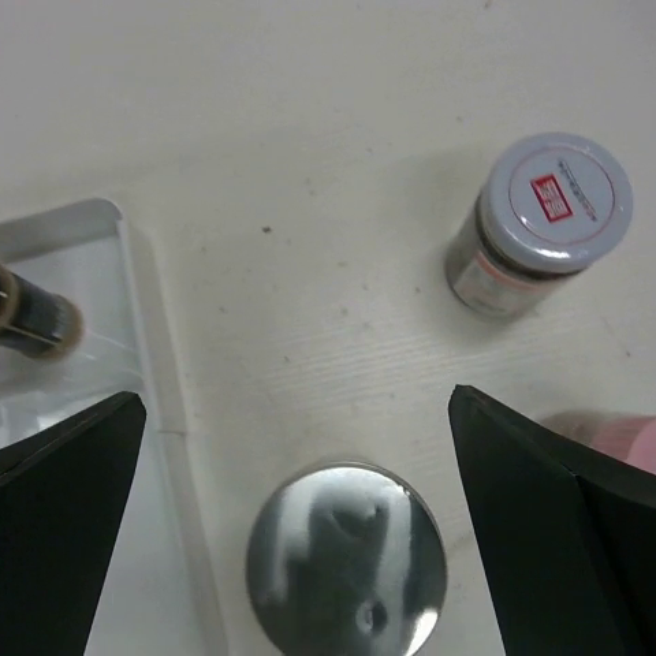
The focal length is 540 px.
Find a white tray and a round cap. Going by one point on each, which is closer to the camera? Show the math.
White tray: pixel (84, 253), depth ≈ 33.2 cm
Round cap: pixel (558, 192), depth ≈ 22.8 cm
Comparison: 22.8 < 33.2
Closer: round cap
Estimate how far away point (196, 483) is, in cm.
30.1
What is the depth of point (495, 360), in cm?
30.9
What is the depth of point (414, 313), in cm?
31.7
